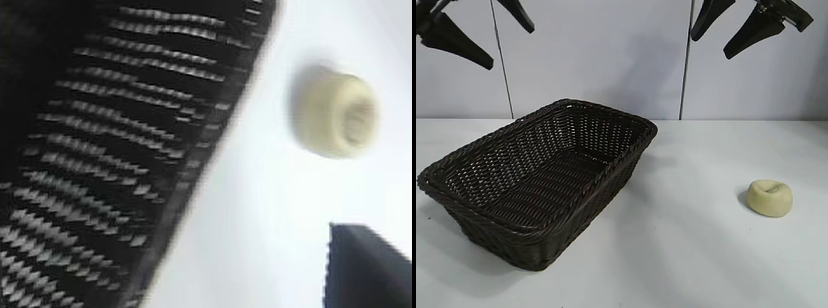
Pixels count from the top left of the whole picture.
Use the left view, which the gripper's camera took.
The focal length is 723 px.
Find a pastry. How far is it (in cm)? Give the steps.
Position in the image: (334, 109)
Edge pixels: (338, 73), (338, 157)
Size in the image = 157 - 73 = 84 px
True size: about 6.2 cm
Depth = focal length * true size / size in the image = 723 * 6.2 / 84 = 53.4 cm
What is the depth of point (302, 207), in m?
0.557
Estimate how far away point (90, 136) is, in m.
0.365
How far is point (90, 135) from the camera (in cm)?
36.5
